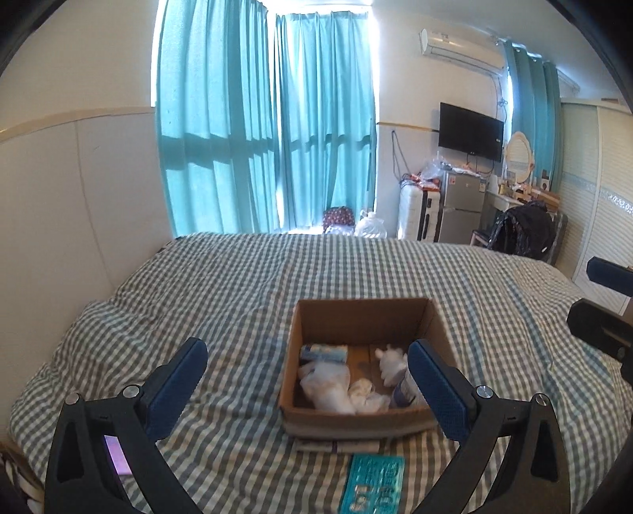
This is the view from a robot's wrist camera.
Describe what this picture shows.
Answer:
A bedroom seen from between robot grippers, with an open cardboard box of small items on a checked bed and bright turquoise curtains behind it.
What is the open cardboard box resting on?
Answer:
The cardboard box is on the bed.
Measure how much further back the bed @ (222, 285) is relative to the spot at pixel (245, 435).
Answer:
29.7 cm
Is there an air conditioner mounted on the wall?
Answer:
Yes, there is.
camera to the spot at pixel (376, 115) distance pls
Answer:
179.9 cm
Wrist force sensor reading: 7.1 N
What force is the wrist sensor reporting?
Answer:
7.1 N
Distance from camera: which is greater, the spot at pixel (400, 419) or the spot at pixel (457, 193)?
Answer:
The spot at pixel (457, 193)
